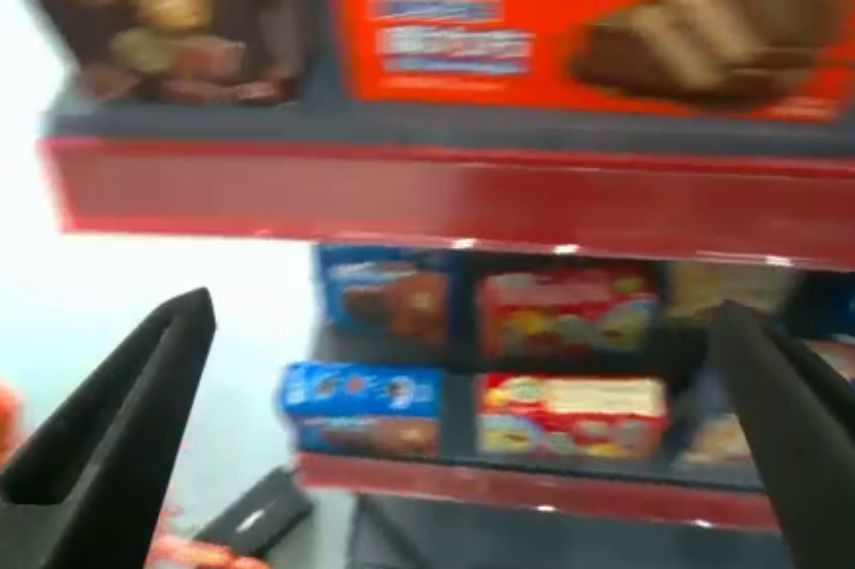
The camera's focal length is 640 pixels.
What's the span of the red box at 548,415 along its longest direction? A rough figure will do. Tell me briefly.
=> Looks like 15 cm.
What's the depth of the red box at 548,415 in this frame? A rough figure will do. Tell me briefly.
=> About 54 cm.
